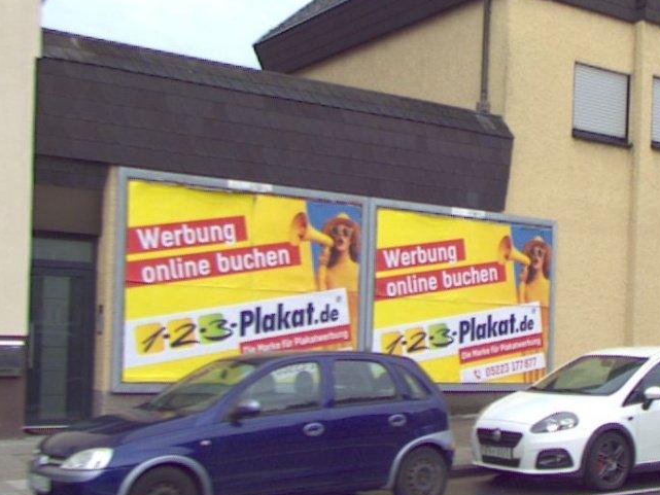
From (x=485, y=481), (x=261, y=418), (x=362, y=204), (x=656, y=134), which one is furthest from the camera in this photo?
(x=656, y=134)

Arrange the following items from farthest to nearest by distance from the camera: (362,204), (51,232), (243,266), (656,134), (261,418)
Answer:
(656,134), (362,204), (243,266), (51,232), (261,418)

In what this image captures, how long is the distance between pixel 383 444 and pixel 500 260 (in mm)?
8300

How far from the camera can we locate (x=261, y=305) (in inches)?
569

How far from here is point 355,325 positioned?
1523cm

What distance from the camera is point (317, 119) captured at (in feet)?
49.0

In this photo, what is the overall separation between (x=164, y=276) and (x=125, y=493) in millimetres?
6327

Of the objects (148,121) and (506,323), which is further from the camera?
(506,323)

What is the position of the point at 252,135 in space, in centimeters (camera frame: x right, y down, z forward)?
(-104, -147, 1444)

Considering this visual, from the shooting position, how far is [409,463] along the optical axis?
9.05 m

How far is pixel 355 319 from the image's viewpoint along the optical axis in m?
15.2

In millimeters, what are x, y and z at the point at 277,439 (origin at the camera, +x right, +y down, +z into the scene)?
(-418, 1524, 8354)

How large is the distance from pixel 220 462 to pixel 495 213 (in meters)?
9.51

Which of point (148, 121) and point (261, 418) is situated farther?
point (148, 121)

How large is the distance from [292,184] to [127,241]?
256 cm

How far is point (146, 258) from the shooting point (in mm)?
13700

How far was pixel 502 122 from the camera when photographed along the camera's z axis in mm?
16743

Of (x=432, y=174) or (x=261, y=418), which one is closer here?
(x=261, y=418)

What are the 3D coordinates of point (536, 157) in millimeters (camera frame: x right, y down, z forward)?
(3528, -1448, 17241)

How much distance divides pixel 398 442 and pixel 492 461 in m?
2.01

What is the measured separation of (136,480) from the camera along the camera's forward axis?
7.77 metres

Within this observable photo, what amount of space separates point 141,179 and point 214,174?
1.05 meters

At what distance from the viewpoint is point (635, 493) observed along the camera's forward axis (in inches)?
380
